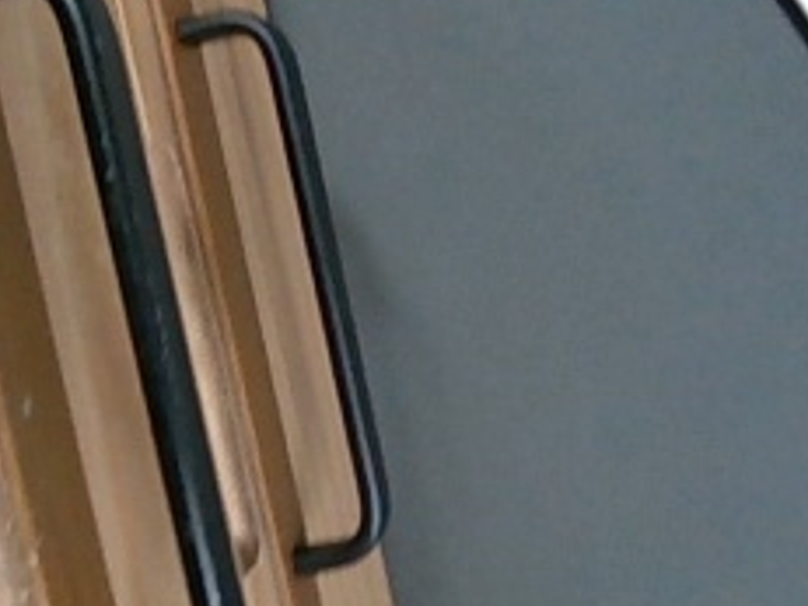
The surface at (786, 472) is 0.0 cm above the table.
